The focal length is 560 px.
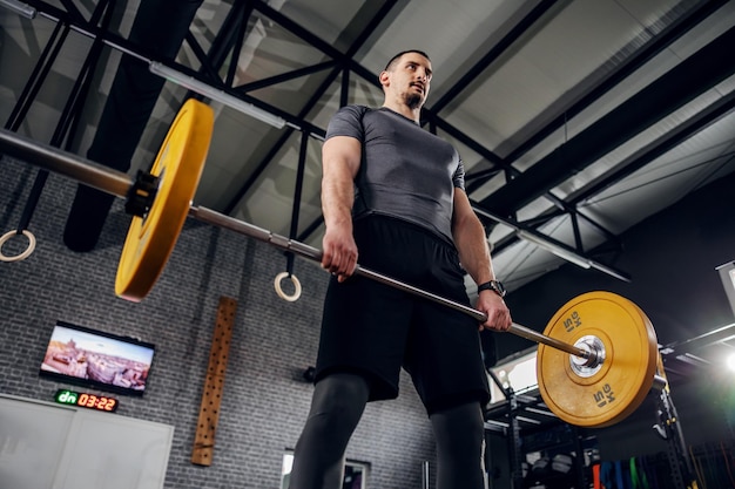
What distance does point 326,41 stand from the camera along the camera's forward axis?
497cm

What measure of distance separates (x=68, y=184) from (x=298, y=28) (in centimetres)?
304

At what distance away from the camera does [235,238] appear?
22.3 feet

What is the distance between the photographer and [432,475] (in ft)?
22.3

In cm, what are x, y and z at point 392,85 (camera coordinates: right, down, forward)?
(7, -45, 159)

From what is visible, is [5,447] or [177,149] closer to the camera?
[177,149]

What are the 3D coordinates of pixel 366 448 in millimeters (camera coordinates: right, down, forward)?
(-7, 2341, 6465)

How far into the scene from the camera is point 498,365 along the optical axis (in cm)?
750

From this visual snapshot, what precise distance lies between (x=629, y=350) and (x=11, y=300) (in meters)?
5.29

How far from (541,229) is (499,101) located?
2096 millimetres

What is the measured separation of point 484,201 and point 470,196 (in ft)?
2.89

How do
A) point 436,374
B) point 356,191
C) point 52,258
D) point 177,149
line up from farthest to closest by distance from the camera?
point 52,258, point 356,191, point 436,374, point 177,149

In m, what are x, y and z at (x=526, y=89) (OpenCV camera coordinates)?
(1.47, -1.43, 5.20)

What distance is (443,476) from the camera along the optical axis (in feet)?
3.59

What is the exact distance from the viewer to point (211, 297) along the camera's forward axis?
6.27 metres

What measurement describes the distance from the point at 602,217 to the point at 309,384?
13.0ft

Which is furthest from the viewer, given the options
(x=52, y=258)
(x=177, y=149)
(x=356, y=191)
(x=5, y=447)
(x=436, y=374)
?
(x=52, y=258)

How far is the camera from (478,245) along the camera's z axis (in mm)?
1497

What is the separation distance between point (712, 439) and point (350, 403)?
5.51 meters

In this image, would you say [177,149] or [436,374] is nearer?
[177,149]

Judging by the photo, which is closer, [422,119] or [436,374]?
[436,374]

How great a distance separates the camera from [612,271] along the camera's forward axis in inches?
254

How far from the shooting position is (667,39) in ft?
15.1
